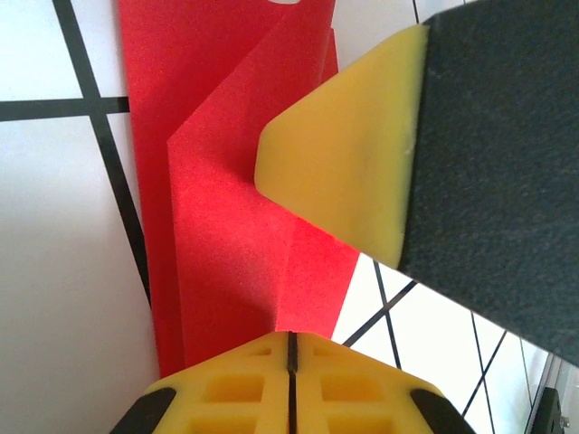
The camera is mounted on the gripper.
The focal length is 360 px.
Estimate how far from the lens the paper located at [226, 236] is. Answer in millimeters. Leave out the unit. 86
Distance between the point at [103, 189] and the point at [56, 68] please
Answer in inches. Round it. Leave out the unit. 1
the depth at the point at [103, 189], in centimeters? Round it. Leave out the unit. 8
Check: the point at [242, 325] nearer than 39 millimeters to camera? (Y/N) N.
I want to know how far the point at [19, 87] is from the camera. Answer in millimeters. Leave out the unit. 74
